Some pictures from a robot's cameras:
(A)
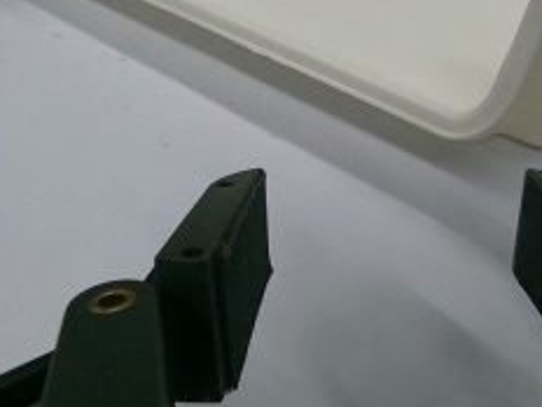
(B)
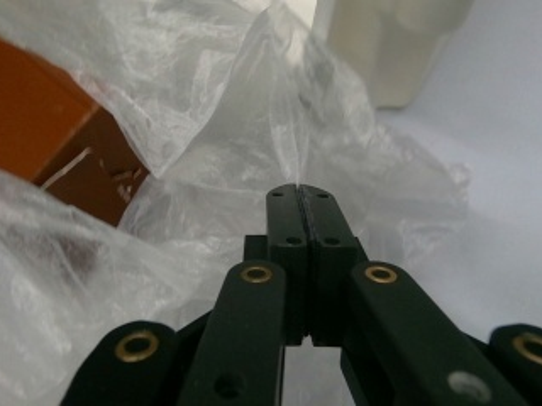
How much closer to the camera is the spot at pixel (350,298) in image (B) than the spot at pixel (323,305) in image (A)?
0.054 metres.

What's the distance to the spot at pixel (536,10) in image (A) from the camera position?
Approximately 0.096 metres.

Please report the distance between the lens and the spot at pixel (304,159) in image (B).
Approximately 0.121 metres.

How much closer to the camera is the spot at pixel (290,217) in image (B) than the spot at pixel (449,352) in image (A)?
0.023 metres.

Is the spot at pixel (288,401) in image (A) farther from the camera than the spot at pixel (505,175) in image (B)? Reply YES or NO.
NO.

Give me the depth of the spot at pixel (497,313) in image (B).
Approximately 0.114 metres.

